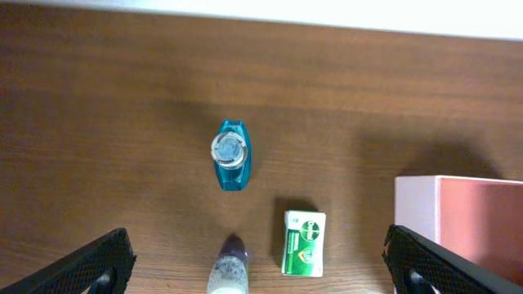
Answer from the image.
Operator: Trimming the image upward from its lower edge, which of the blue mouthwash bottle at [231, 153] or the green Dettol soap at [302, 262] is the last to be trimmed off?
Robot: the blue mouthwash bottle
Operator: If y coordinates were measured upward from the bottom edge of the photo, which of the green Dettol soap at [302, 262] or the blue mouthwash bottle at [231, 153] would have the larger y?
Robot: the blue mouthwash bottle
